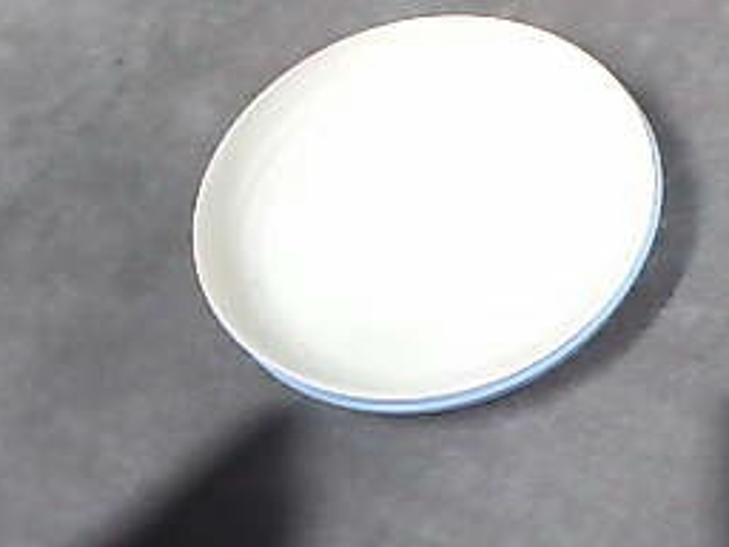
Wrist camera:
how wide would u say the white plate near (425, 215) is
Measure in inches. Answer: It's about 7.8 in across.
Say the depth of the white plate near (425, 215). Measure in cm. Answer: It's about 57.2 cm away.
